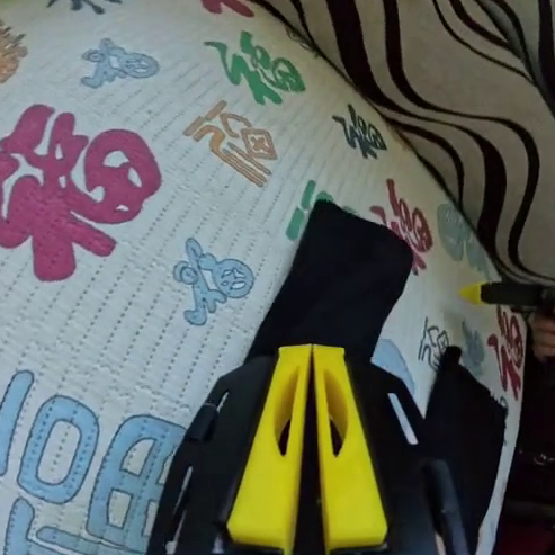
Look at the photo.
Operator: Need to know if the surface at x=301, y=289 is further from the camera than the surface at x=368, y=230.
[A] Yes [B] No
Robot: [B] No
Operator: What's the distance to the surface at x=351, y=283 from the camera position?
[A] 2415mm [B] 345mm [C] 1263mm [D] 660mm
Robot: [B] 345mm
Operator: How far does the surface at x=260, y=342 lie from the point of view of this shot?
[A] 285mm [B] 179mm
Robot: [A] 285mm
